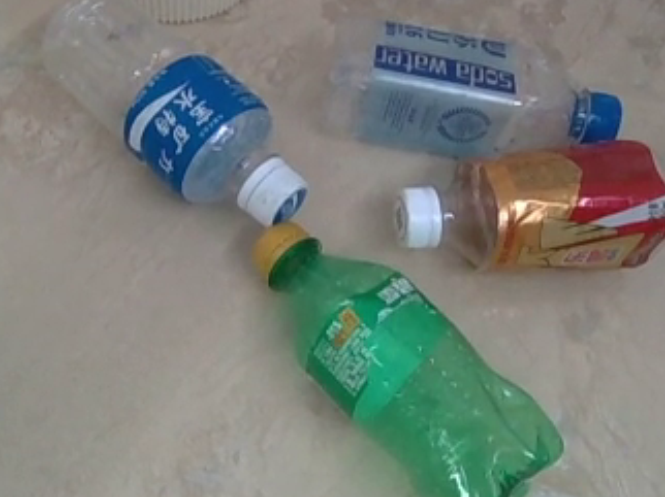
- In image coordinates where x increases rightward, what sign, positive or negative, does the horizontal displacement from the green bottle at pixel column 416, row 382 to the red-label bottle at pixel column 571, row 207 have? Answer in JSON.
- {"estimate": "positive"}
- If the photo were flipped upside down, which of the green bottle at pixel column 416, row 382 or the red-label bottle at pixel column 571, row 207 would end up nearer the top edge? Answer in JSON.
- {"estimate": "the green bottle"}
- From the viewpoint of someone facing the lens, which side is the green bottle at pixel column 416, row 382 on when compared to the red-label bottle at pixel column 571, row 207, right or left? Answer in JSON.
- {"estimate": "right"}
